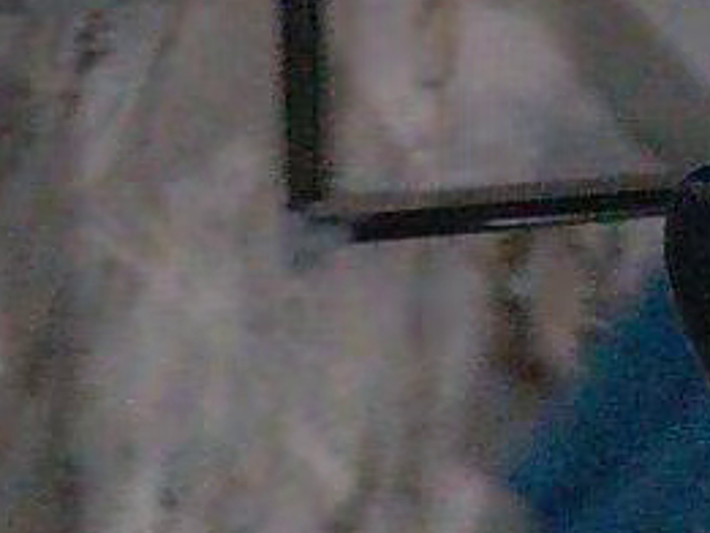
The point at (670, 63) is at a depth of 1.092 metres.
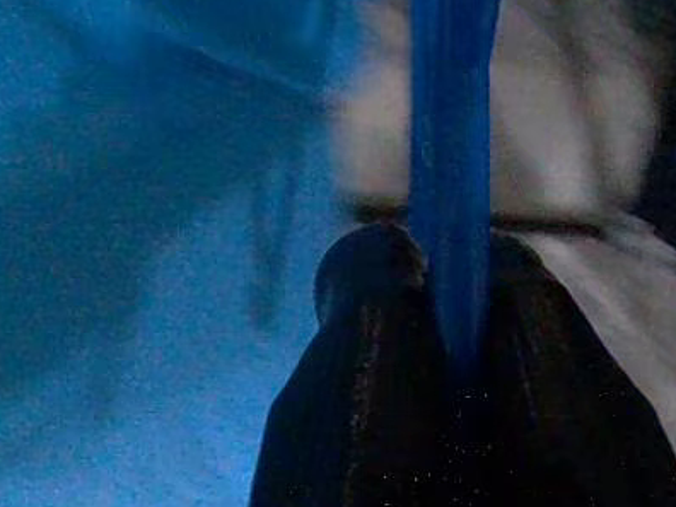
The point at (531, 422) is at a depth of 0.062 metres.
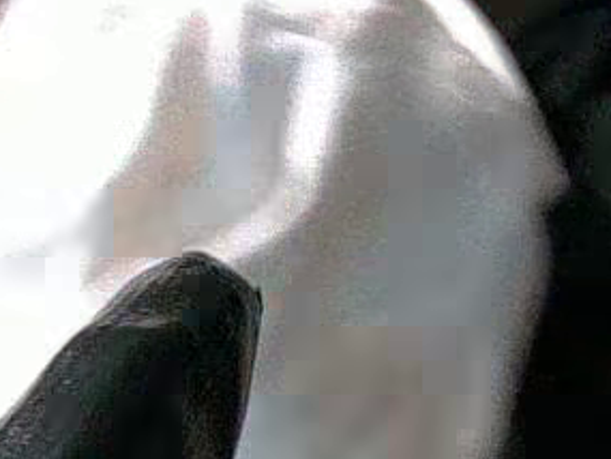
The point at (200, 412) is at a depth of 0.081 metres.
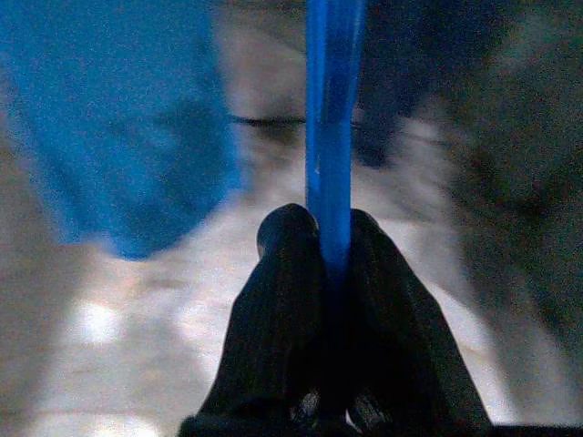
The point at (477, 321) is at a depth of 0.790 metres.
